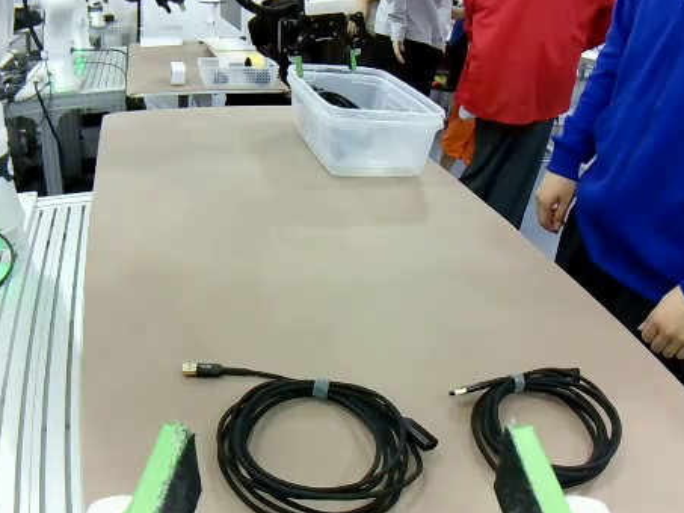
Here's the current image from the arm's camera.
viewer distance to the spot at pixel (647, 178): 725 millimeters
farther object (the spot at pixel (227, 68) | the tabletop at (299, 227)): the spot at pixel (227, 68)
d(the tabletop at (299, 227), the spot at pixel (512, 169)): 1484 millimeters
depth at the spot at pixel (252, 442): 406 millimeters
